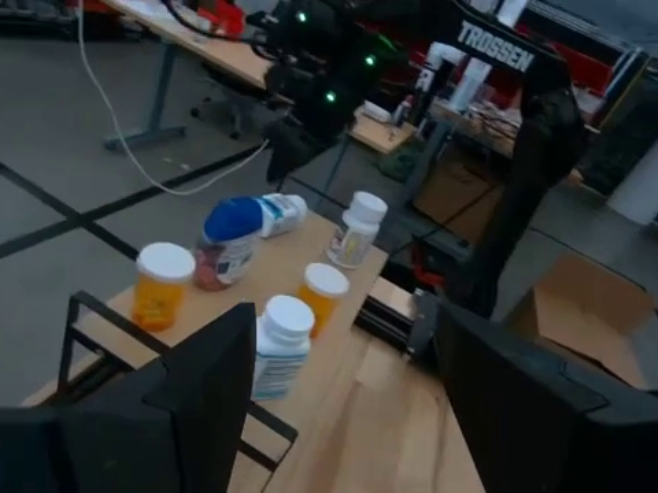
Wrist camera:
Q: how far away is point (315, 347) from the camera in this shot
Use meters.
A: That's 0.441 meters.
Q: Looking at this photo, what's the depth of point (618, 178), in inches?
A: It's 218.4 inches away.
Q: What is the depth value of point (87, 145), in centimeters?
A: Looks like 250.9 centimeters.
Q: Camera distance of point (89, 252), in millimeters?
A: It's about 1830 millimeters away.
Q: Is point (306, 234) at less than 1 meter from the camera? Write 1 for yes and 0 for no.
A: 1
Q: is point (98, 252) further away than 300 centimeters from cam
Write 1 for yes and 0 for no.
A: 0
